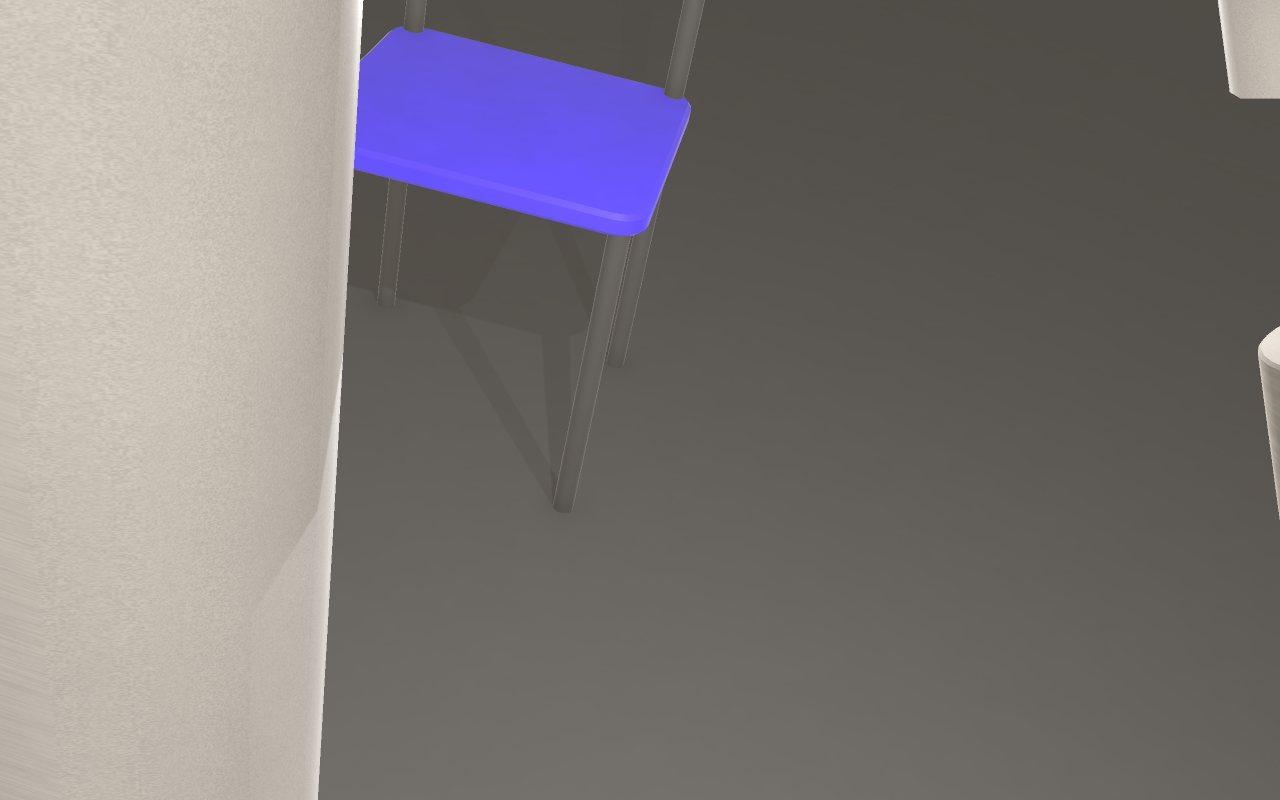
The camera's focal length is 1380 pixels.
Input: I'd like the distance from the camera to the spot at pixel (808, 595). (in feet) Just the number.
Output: 6.0
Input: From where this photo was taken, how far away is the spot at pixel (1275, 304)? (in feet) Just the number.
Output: 9.3
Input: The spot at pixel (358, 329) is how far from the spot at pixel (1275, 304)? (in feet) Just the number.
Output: 6.2
